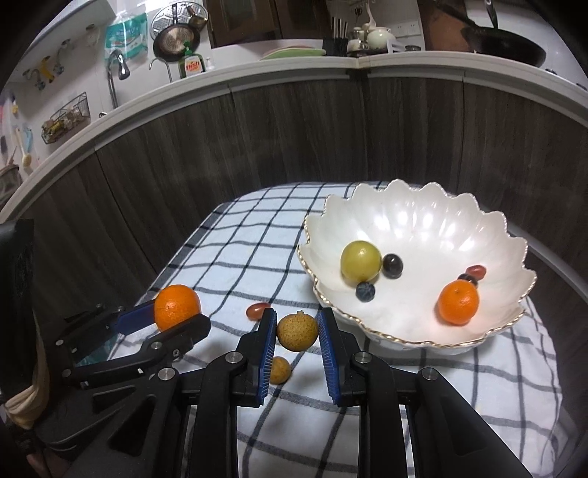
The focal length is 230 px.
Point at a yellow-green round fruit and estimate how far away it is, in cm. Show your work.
Location: (360, 256)
Edge pixels: (361, 240), (361, 282)
Size in pixels = 282 - 240 = 42 px
True size: about 4.6 cm
Depth = focal length * true size / size in pixels = 230 * 4.6 / 42 = 25.2 cm
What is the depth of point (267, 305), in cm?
25.1
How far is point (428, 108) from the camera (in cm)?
43.8
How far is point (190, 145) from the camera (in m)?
0.497
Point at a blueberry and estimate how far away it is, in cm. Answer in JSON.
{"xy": [393, 266], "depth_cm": 24.6}
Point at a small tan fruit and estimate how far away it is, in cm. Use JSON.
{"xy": [280, 374], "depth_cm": 17.7}
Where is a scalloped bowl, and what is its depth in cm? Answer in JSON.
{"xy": [440, 234], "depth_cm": 29.1}
